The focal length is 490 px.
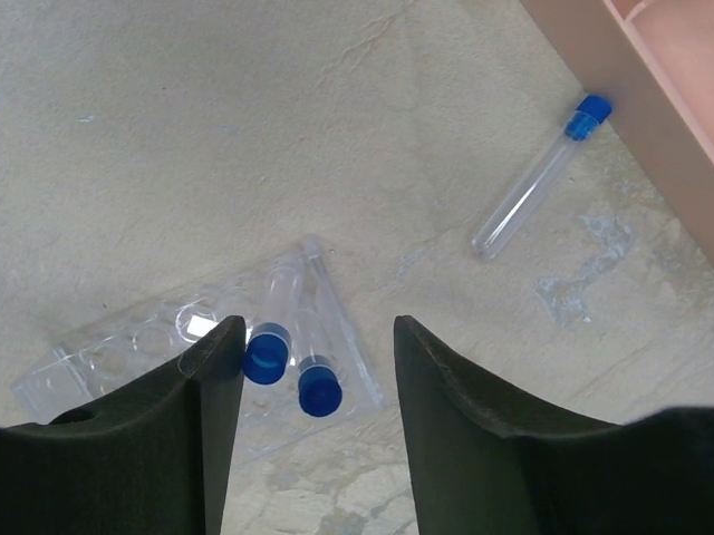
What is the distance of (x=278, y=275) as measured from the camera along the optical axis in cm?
22.1

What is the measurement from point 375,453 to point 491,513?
19.8 centimetres

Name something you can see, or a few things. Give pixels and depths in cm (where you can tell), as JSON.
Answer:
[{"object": "clear rack", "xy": [122, 361]}, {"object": "peach divider", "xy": [669, 124], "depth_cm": 19.7}]

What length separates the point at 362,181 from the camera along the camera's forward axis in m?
0.22

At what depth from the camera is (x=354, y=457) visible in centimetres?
25.0

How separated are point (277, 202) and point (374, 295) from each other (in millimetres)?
63

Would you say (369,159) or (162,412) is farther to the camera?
(369,159)

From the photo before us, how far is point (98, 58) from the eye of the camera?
18.8 cm

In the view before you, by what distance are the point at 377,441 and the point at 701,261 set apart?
0.19m

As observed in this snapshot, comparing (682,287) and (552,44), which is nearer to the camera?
(552,44)

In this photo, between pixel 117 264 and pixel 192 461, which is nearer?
pixel 192 461

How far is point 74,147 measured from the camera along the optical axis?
0.19 meters

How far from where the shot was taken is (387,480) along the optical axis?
25.7cm

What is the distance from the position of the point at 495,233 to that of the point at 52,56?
204 mm

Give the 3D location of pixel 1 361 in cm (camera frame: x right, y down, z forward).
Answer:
(-16.3, 4.3, 20.9)

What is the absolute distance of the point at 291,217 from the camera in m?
0.21

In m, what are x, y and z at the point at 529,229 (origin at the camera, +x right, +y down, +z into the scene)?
(0.081, -0.018, 0.235)

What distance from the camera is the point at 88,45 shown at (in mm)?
186
